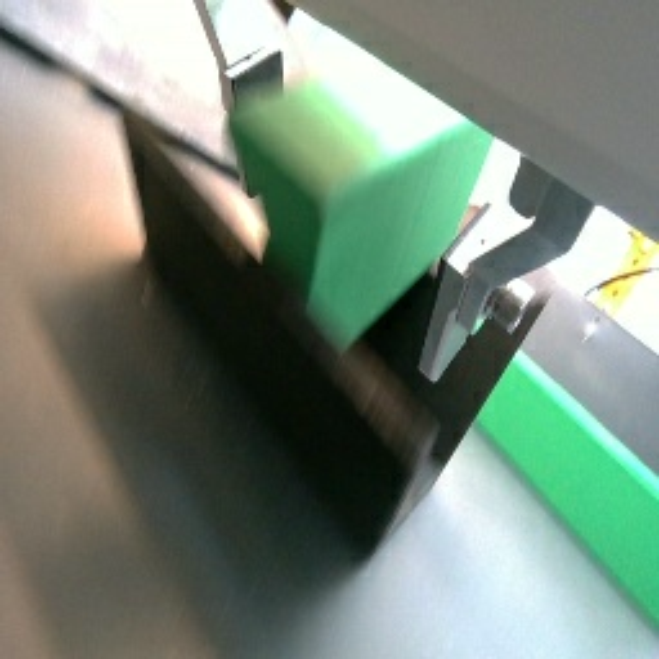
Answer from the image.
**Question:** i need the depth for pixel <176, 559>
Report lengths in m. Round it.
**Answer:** about 0.07 m

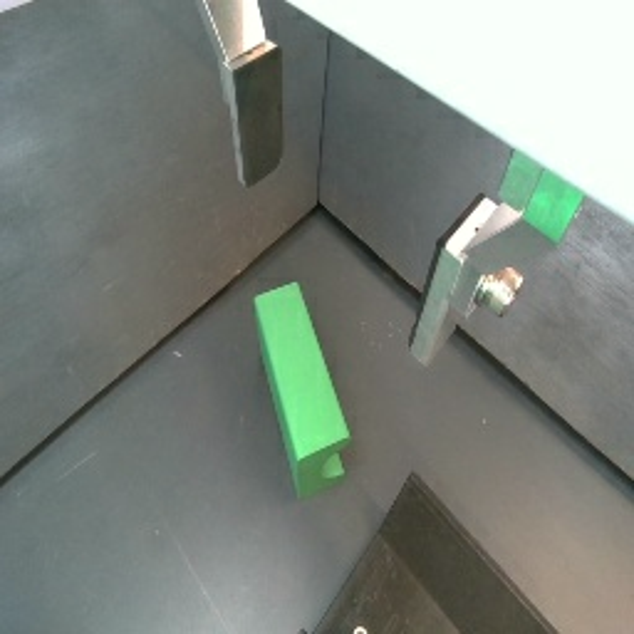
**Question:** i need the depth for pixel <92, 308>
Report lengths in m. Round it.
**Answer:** about 0.30 m

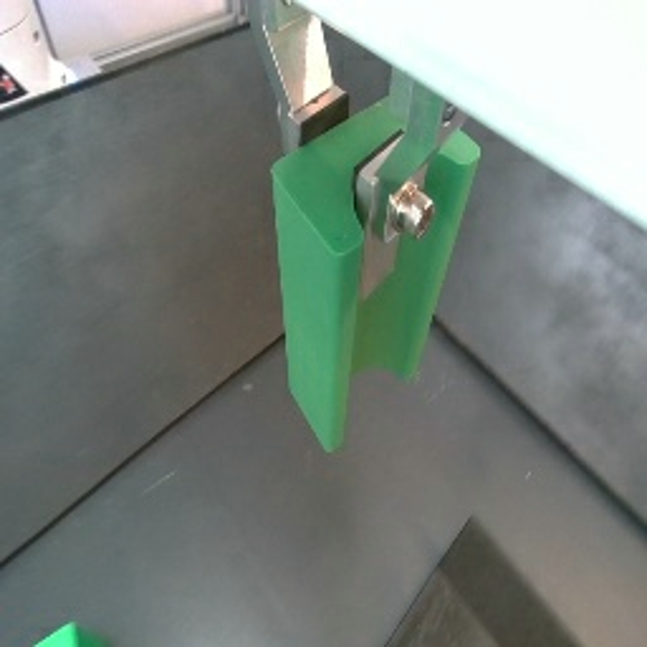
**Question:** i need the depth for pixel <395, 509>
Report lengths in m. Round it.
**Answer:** about 0.32 m

